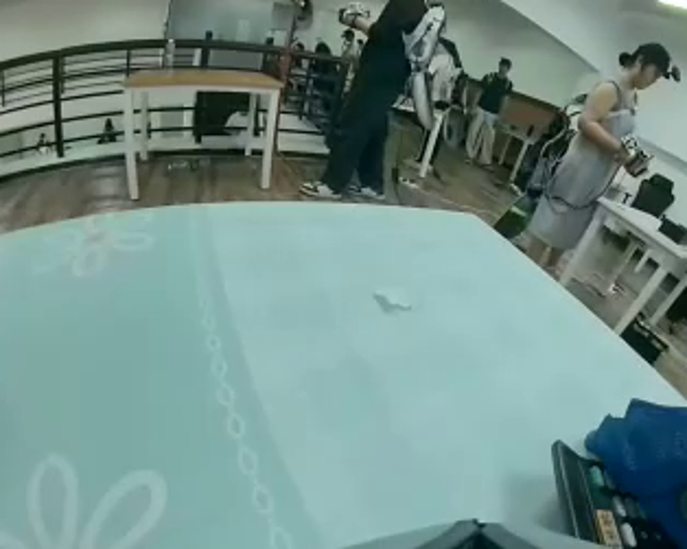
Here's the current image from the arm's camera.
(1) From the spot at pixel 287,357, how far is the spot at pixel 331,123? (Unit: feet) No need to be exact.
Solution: roughly 12ft
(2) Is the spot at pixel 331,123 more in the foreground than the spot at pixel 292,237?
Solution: nope
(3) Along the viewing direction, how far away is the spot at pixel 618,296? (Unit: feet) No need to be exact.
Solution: roughly 7ft
